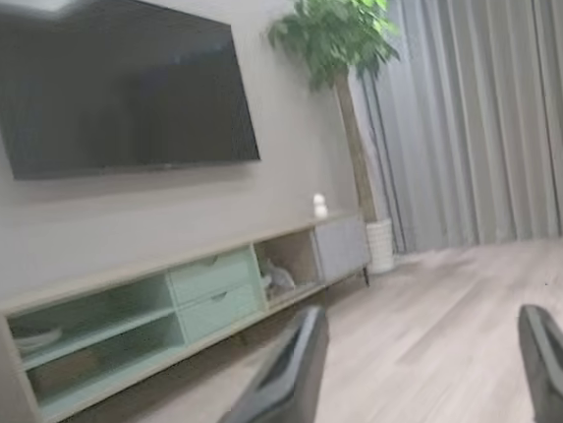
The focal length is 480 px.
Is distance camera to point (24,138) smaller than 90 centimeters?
No
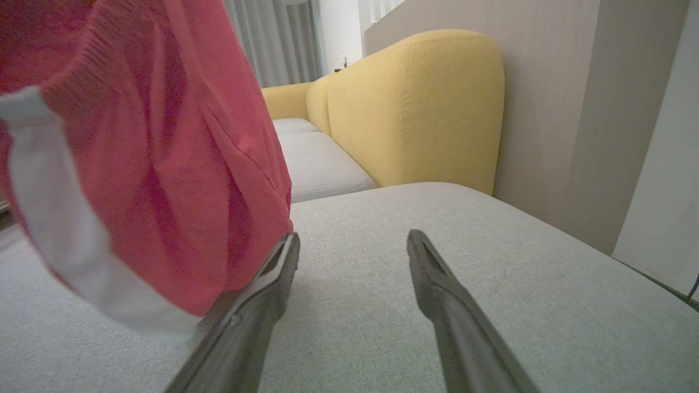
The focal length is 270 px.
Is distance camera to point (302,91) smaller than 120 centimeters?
No
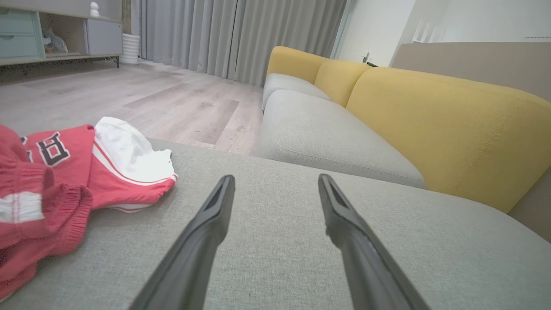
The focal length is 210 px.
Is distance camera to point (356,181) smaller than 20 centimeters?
No
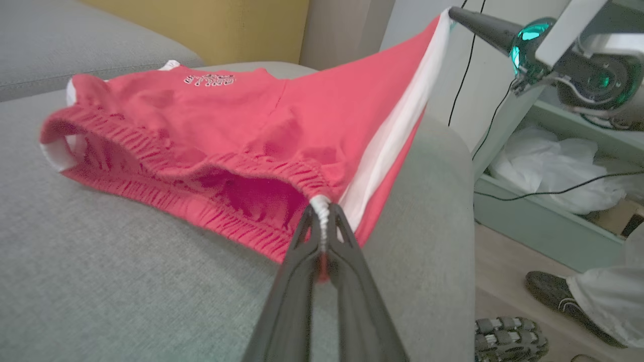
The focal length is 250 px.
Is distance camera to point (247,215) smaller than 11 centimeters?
No
